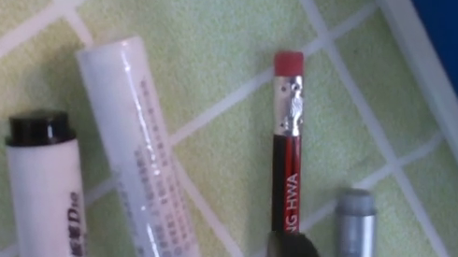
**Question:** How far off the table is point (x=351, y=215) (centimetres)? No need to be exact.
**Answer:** 0

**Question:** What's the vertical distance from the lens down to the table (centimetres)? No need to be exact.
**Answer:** 13

